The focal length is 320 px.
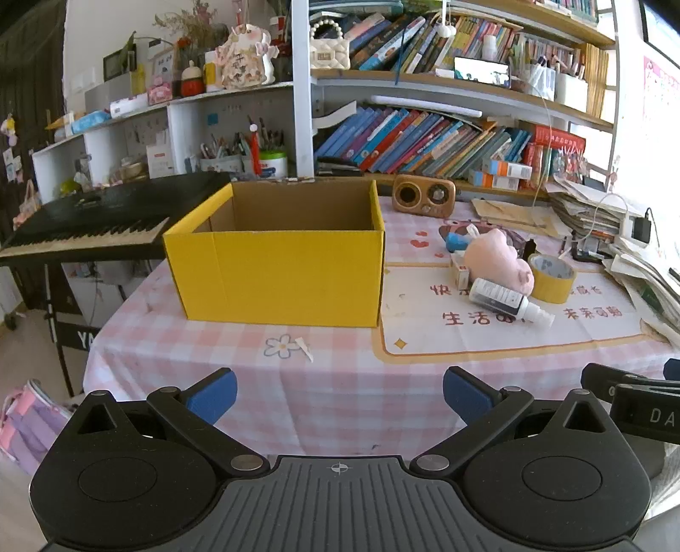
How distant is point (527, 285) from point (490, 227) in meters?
0.302

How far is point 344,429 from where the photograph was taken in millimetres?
359

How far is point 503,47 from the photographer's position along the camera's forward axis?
58.8 centimetres

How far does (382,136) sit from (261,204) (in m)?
0.474

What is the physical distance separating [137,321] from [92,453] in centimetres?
38.2

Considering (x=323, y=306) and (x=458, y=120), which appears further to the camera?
(x=458, y=120)

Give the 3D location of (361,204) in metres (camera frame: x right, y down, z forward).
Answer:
(0.032, -0.140, 0.487)

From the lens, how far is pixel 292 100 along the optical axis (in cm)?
90.3

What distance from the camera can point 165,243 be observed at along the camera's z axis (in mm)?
312

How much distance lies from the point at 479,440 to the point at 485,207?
2.537ft

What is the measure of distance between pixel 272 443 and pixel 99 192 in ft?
3.229

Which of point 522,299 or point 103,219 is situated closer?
point 522,299

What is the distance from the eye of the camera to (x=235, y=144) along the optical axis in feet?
3.018

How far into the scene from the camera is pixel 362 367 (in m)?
0.312

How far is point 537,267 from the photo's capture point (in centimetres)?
44.7

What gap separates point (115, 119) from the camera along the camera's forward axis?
2.405ft

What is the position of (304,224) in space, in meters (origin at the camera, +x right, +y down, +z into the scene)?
(-0.060, -0.113, 0.515)

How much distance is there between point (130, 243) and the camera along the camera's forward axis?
564 mm

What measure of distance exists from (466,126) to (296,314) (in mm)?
751

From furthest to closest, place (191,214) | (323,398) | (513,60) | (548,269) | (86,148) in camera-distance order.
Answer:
1. (86,148)
2. (513,60)
3. (548,269)
4. (191,214)
5. (323,398)

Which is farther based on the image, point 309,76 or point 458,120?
point 458,120

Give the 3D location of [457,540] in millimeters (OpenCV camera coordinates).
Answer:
(19, 41, 38)

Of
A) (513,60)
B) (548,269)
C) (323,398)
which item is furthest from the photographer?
(513,60)
